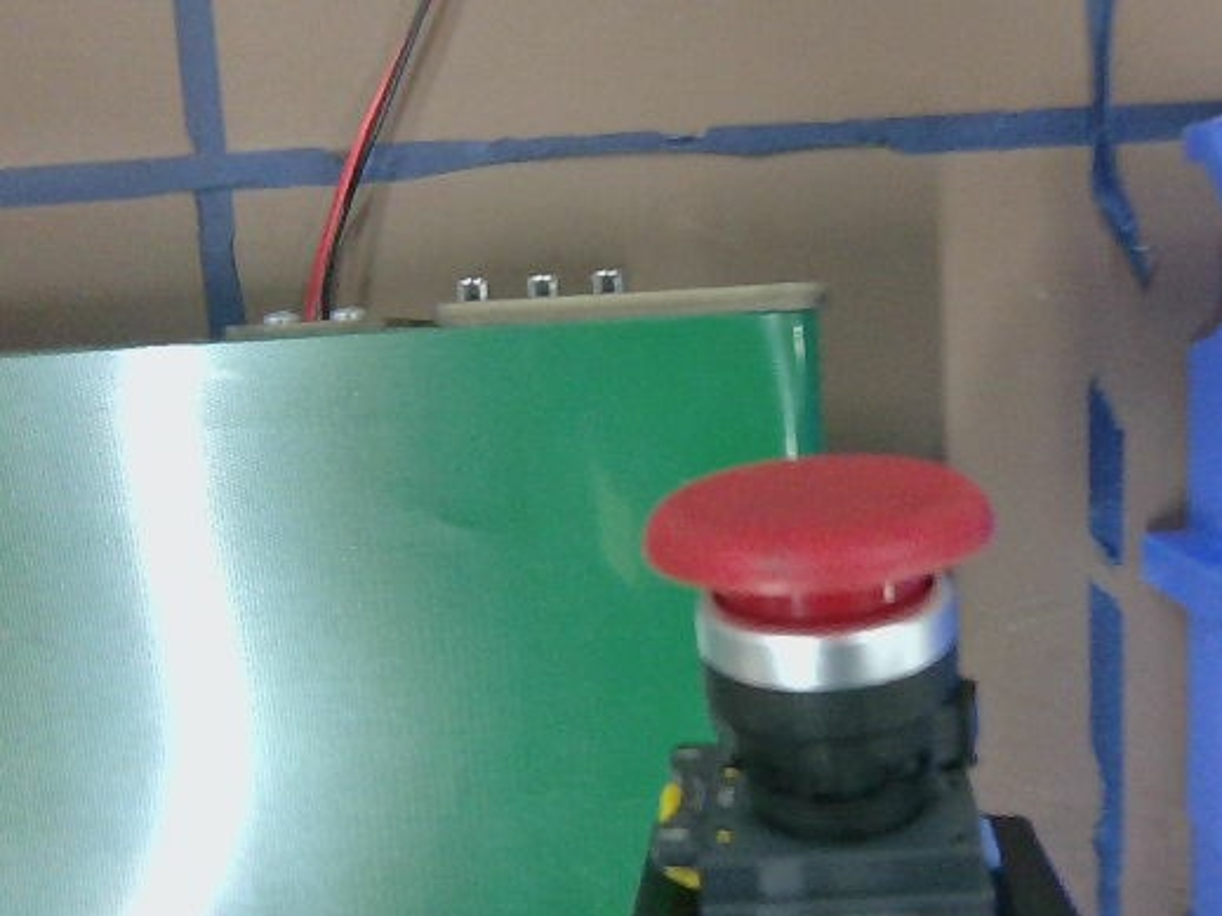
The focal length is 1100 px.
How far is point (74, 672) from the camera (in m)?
0.247
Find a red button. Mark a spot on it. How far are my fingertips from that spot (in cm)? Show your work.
Where the fingertips would meet: at (838, 884), depth ≈ 16.0 cm
Red button: at (829, 538), depth ≈ 12.5 cm
Forward = object depth − fingertip depth = 12.5 − 16.0 = -3.5 cm
Right of the fingertips ≈ -0.4 cm
Down from the fingertips ≈ -5.2 cm
Total distance = √(forward² + right² + down²) = √((-3.5)² + (-0.4)² + (-5.2)²) = 6.3 cm
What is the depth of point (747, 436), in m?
0.244
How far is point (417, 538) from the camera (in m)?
0.246
